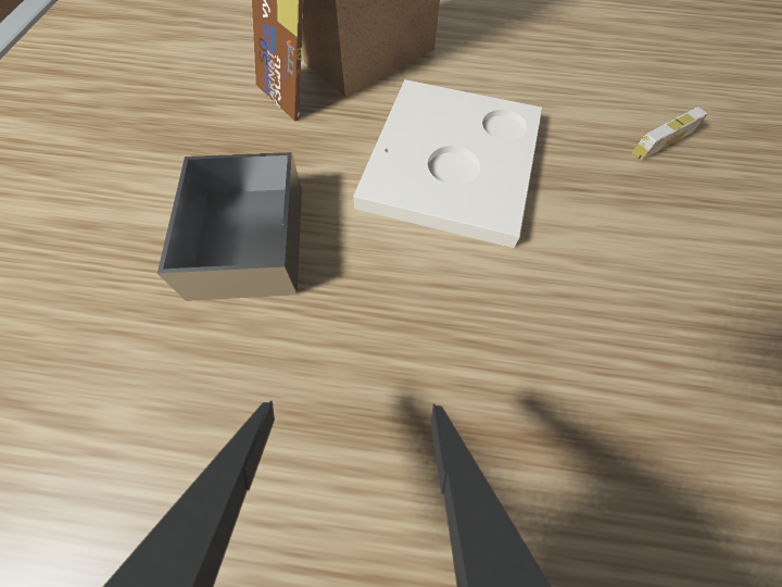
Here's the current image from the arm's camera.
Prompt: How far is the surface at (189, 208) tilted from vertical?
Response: 0 degrees

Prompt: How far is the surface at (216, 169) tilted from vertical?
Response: 0 degrees

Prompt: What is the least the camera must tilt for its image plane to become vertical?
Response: 63 degrees

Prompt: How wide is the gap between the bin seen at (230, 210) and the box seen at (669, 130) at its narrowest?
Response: 266 mm

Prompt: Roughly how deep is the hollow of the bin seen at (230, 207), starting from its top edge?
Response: 33 mm

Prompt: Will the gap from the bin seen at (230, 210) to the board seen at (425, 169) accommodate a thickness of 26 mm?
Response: yes

